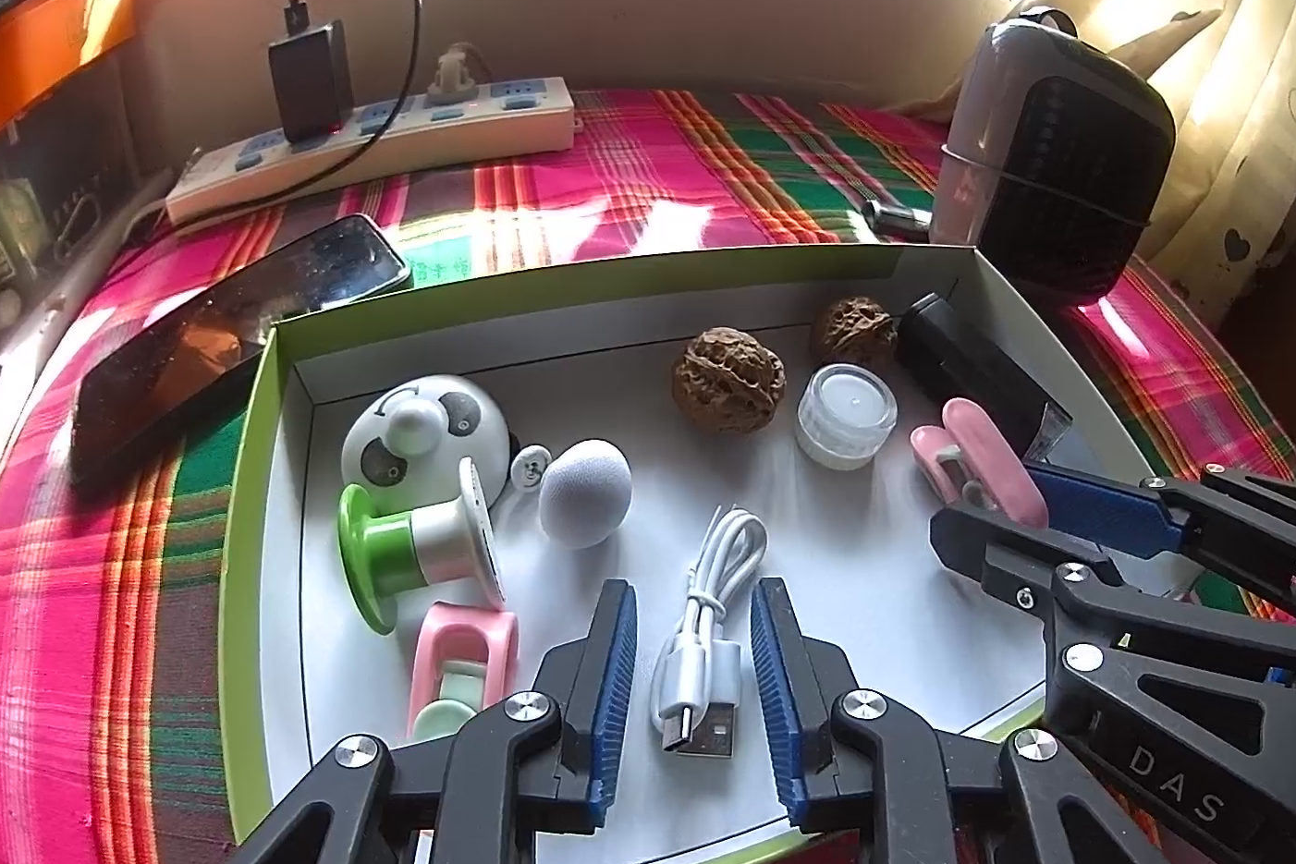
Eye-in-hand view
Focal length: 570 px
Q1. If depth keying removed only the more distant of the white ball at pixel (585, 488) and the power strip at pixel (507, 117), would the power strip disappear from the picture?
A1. yes

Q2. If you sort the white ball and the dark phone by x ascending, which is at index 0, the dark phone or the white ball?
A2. the dark phone

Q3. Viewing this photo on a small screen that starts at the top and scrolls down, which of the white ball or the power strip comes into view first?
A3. the power strip

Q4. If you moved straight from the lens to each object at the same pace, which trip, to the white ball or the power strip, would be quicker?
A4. the white ball

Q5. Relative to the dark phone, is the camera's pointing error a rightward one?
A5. yes

